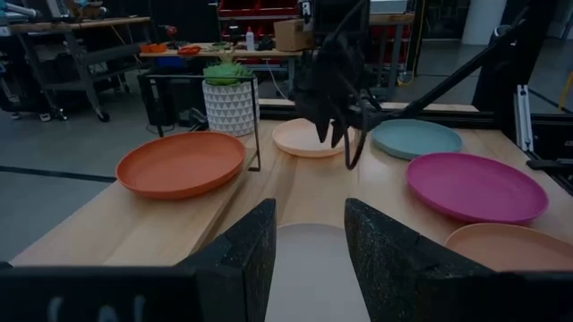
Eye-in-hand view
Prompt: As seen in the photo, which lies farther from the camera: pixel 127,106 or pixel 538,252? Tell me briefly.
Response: Of pixel 127,106 and pixel 538,252, the one sitting further away is pixel 127,106.

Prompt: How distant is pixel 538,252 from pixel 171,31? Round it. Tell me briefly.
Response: The segment joining pixel 171,31 and pixel 538,252 has a length of 3.6 meters.

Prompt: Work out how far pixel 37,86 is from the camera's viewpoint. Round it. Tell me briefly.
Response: Pixel 37,86 lies at roughly 3.4 meters from the camera.

